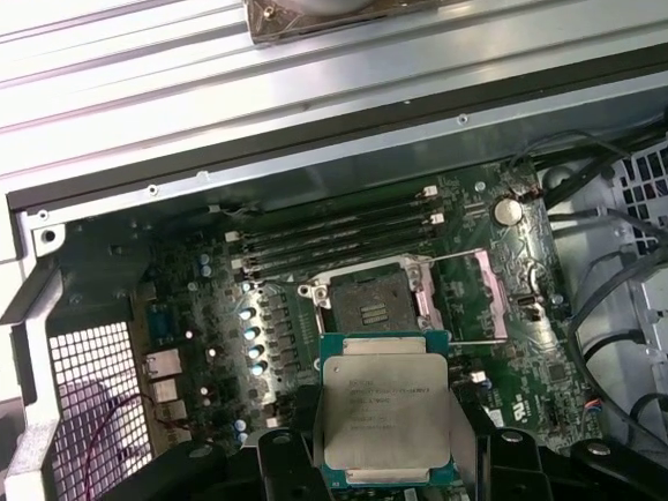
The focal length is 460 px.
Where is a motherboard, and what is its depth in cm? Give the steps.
Location: (449, 252)
Opposite edges: (150, 367), (567, 301)
Size in the image = sqrt((567 - 150)^2 + (367 - 301)^2) = 422 px
Physical size ≈ 30.0 cm
Distance = focal length * physical size / size in the image = 460 * 30.0 / 422 = 32.7 cm
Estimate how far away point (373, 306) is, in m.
0.336
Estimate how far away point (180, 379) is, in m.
0.318
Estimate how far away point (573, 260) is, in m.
0.351
